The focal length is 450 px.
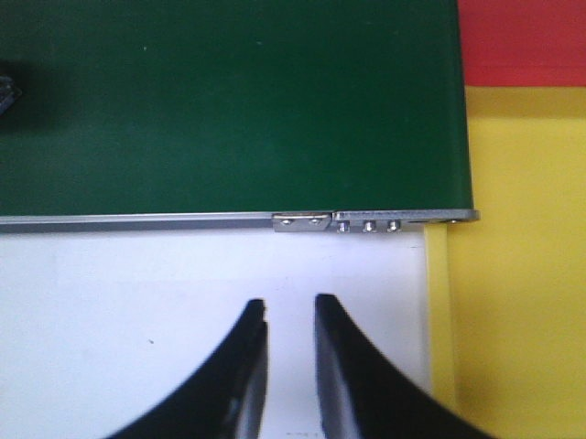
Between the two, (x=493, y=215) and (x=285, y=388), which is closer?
(x=285, y=388)

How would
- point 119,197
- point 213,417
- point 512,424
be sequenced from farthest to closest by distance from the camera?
1. point 512,424
2. point 119,197
3. point 213,417

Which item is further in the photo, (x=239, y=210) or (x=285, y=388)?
(x=285, y=388)

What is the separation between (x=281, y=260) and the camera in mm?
302

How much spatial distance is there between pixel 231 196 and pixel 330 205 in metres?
0.05

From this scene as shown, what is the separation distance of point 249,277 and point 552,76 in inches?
9.23

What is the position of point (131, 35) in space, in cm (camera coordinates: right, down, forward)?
(-8.7, -9.5, 24.9)

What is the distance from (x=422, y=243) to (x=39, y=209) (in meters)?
0.23

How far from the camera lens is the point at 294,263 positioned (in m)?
0.30

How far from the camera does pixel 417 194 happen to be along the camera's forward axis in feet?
0.79

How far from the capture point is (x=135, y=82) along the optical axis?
0.804ft

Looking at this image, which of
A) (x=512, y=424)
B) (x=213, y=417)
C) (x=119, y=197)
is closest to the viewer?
(x=213, y=417)

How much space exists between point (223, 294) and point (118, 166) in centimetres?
10.9

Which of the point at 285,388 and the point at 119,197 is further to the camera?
the point at 285,388

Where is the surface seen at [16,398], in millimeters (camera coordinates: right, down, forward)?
(-171, 119, 284)

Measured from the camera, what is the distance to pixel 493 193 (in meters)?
0.31

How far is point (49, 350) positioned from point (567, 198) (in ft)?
1.16

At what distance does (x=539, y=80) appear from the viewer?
290mm

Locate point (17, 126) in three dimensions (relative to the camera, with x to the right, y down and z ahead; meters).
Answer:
(-0.143, -0.044, 0.240)

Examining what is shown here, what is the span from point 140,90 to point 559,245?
11.11 inches

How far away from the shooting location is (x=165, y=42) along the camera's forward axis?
0.25m

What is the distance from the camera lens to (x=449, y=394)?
268 mm

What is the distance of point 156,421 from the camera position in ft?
0.21
